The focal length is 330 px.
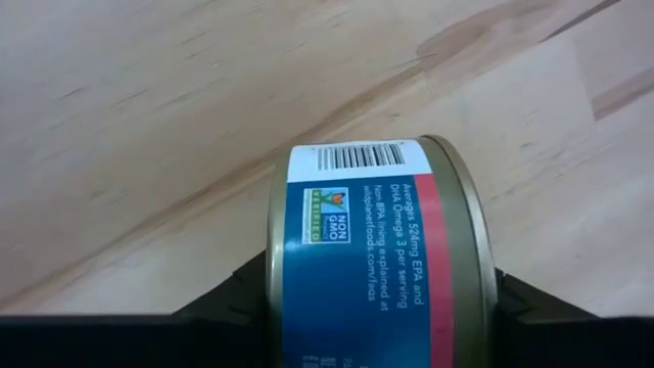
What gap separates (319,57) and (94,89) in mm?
82

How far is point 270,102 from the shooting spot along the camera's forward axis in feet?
0.414

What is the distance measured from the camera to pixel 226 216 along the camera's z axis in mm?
133

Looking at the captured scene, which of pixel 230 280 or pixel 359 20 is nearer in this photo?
pixel 230 280

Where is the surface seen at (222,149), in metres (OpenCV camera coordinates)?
(-0.042, -0.014, 0.128)

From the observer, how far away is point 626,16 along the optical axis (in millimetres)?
137

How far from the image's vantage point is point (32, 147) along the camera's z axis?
11.9cm

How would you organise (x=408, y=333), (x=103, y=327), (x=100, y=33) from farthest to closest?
(x=100, y=33) → (x=408, y=333) → (x=103, y=327)

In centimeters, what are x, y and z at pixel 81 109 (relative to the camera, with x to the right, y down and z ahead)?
(-9.0, -2.8, 11.8)

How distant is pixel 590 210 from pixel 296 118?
14.3 cm

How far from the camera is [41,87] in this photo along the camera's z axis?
115 mm

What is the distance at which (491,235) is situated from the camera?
0.151m

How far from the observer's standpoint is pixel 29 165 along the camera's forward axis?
12.0 cm

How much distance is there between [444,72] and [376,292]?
0.103 metres

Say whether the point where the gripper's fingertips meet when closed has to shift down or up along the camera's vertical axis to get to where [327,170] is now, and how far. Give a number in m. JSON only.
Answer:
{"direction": "up", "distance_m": 0.023}

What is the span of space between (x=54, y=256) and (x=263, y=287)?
0.111 metres

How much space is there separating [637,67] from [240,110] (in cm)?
16.9

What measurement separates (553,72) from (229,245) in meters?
0.154

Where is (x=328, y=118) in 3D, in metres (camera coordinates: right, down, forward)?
(-0.001, -0.027, 0.130)

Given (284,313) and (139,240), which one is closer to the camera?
(284,313)

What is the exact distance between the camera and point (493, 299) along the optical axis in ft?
0.211

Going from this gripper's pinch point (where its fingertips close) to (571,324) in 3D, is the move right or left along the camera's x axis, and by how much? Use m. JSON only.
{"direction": "right", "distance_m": 0.024}

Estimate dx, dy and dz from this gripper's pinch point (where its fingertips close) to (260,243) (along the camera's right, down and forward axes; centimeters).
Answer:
(-3.9, 0.4, 2.8)

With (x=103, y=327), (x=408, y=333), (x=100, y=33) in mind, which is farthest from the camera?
(x=100, y=33)

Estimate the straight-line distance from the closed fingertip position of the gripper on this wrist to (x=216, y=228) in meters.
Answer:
0.061

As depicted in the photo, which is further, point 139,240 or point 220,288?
point 139,240

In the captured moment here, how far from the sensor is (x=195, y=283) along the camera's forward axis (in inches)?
5.42
